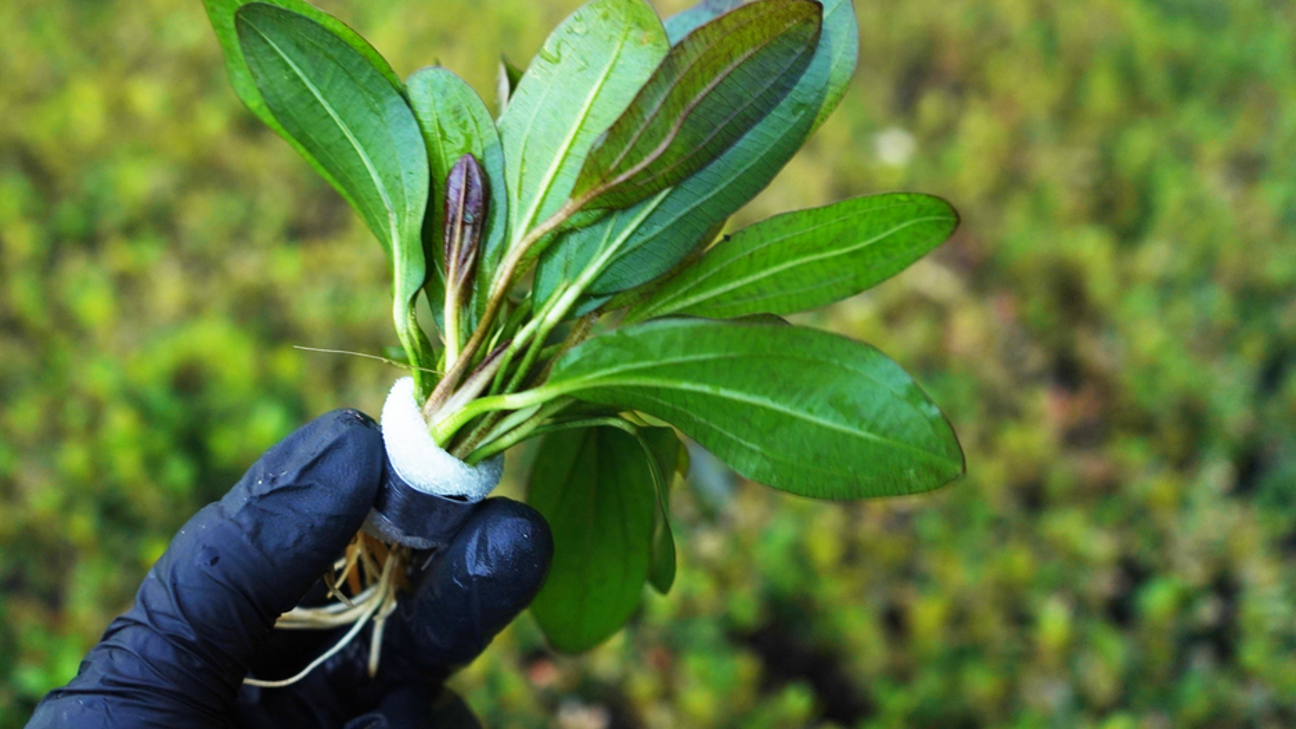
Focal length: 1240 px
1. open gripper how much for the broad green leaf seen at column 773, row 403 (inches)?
1.0 inches, roughly.
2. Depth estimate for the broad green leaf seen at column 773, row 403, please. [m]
I'd say 0.204 metres.
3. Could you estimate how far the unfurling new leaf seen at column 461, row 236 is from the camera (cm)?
Roughly 22.4 centimetres.
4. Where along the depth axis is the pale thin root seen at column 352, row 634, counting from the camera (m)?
It's about 0.238 metres away.
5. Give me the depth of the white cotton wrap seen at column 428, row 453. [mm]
The camera is 219 millimetres from the white cotton wrap seen at column 428, row 453.
